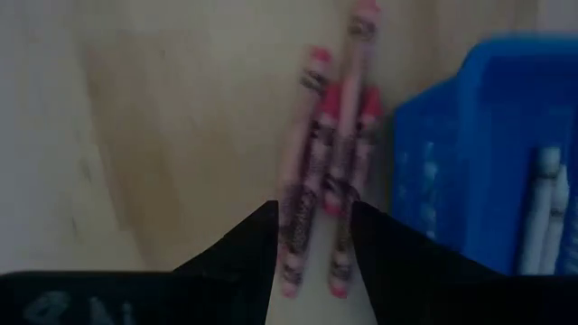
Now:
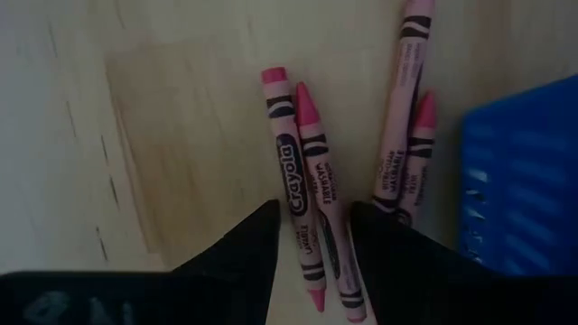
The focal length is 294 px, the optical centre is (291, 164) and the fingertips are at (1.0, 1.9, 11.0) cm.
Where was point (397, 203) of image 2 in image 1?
[348, 181]
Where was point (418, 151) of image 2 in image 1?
[364, 135]
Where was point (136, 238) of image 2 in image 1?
[108, 216]
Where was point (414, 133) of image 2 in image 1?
[361, 120]
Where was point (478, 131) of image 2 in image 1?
[409, 119]
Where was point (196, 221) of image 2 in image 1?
[168, 200]
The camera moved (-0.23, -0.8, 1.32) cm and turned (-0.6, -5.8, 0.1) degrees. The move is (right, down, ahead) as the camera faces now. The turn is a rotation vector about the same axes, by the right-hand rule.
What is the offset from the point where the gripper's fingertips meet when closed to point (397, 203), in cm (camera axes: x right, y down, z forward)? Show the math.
In image 1: (348, 181)
Lens distortion: small
Corrected for the turn = (348, 181) rotated by (0.6, 5.8, -0.1) degrees = (380, 178)
Shift in y = 178 − 203 = -25 px
Pixels from centre = 178 − 164 = 14 px
Depth = (focal length × move down − pixels from centre × move ahead) / shift = (294 × (-0.8) − 14 × 1.32) / (-25) = (-235.2 − 18.48) / (-25) = -253.68 / (-25) = 10.1 cm
Right of the camera = (x − centre x) × depth / focal length = (397 − 291) × 10.1 / 294 = 3.6 cm
Down from the camera = (y − centre y) × depth / focal length = (203 − 164) × 10.1 / 294 = 1.3 cm
From the fingertips = (right, down, depth) − fingertips = (3.6, 1.3, 10.1) − (1.0, 1.9, 11.0) = (2.6, -0.6, -0.9) cm
Would closing now pinch that exact spot? maybe
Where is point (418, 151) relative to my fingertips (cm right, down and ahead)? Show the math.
In image 1: (364, 135)
Lens distortion: small
Corrected for the turn = (364, 135) rotated by (0.6, 5.8, -0.1) degrees = (397, 131)
Shift in x = 397 − 418 = -21 px
Pixels from centre = 397 − 291 = 106 px
Depth = (focal length × move right − pixels from centre × move ahead) / shift = (294 × (-0.23) − 106 × 1.32) / (-21) = (-67.62 − 139.92) / (-21) = -207.54 / (-21) = 9.9 cm
Right of the camera = (x − centre x) × depth / focal length = (418 − 291) × 9.9 / 294 = 4.3 cm
Down from the camera = (y − centre y) × depth / focal length = (151 − 164) × 9.9 / 294 = -0.4 cm
From the fingertips = (right, down, depth) − fingertips = (4.3, -0.4, 9.9) − (1.0, 1.9, 11.0) = (3.3, -2.3, -1.1) cm
Would closing now pinch that exact spot? no
